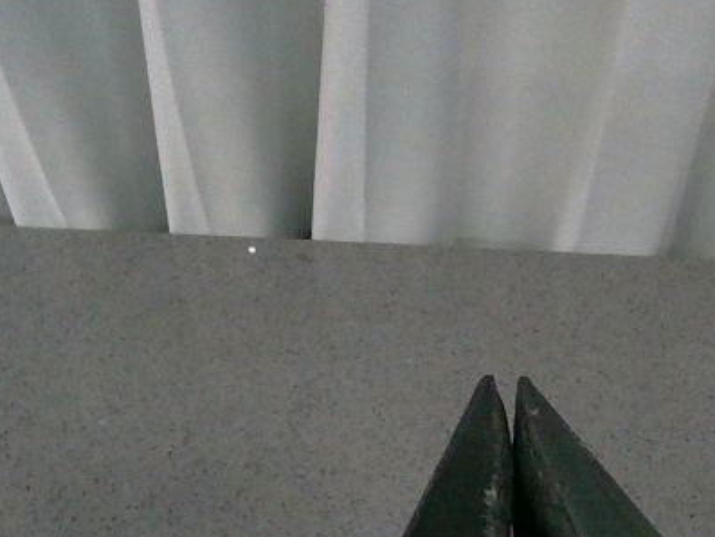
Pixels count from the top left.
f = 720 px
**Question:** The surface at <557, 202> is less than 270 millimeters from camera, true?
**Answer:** No

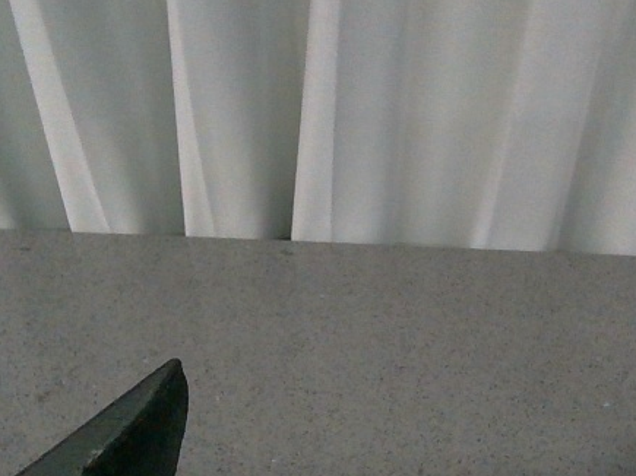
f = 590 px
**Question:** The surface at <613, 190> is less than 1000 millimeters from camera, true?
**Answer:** Yes

